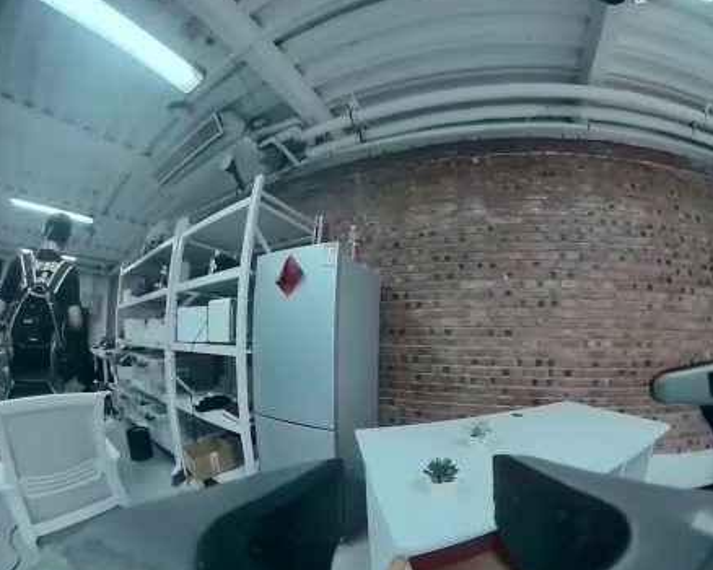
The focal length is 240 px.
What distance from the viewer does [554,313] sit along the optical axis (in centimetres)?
105.0

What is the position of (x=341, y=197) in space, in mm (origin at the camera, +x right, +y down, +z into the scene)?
(-126, -652, 1861)

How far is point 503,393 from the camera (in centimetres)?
109.2

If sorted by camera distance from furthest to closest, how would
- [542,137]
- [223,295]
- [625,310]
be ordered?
[223,295] > [542,137] > [625,310]

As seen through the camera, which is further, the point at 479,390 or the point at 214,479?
the point at 214,479

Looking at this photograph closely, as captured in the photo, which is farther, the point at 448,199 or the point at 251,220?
the point at 448,199

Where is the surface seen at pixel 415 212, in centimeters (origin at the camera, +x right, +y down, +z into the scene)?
(36.9, -47.8, 155.7)

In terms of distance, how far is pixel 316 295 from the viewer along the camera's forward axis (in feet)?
3.559

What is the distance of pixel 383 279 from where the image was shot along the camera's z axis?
1571mm

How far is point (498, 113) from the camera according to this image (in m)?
1.192

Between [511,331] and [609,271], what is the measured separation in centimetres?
68.7

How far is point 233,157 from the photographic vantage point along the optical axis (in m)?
1.762

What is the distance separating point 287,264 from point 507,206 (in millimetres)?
1267

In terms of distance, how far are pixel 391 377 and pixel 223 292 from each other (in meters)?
1.296

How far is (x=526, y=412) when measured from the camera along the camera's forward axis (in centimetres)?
82.5

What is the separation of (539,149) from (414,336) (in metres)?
1.474

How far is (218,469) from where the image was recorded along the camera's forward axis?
1199mm
